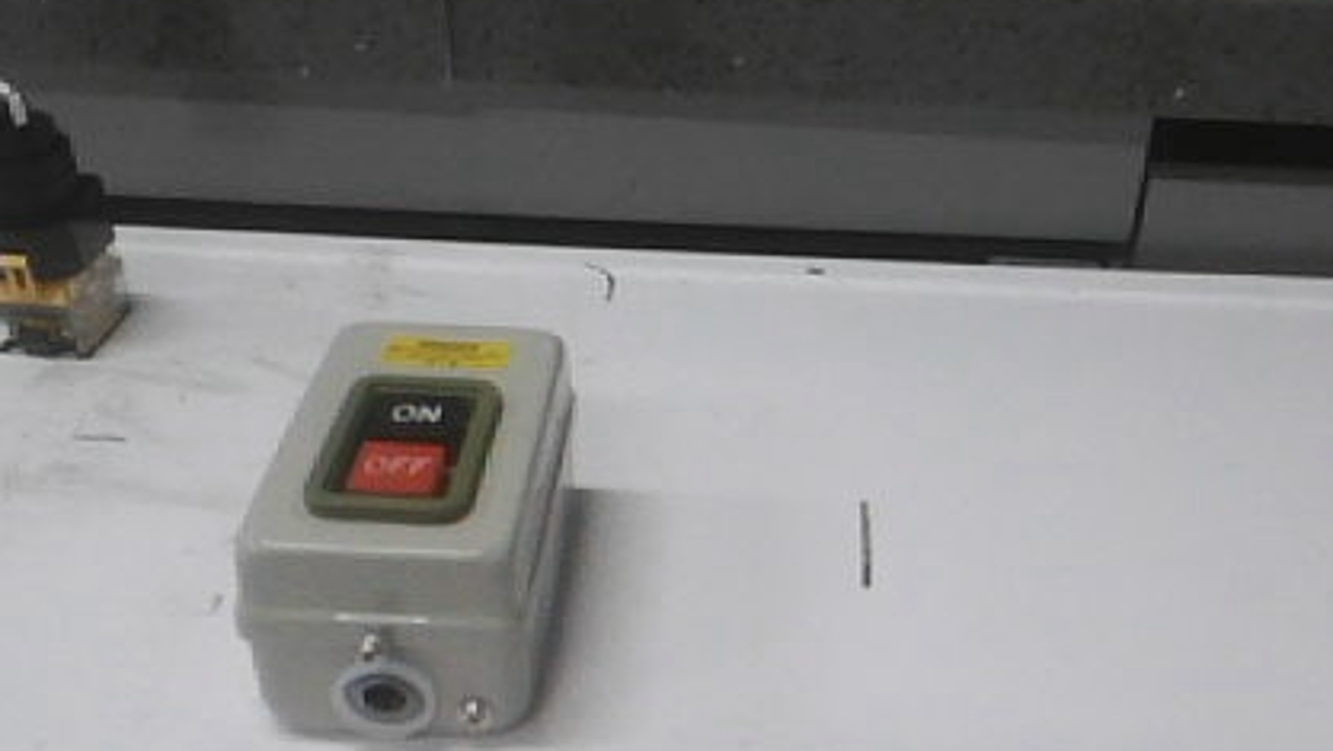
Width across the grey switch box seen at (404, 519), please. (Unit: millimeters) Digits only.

68

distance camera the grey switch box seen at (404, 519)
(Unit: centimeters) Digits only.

30.7

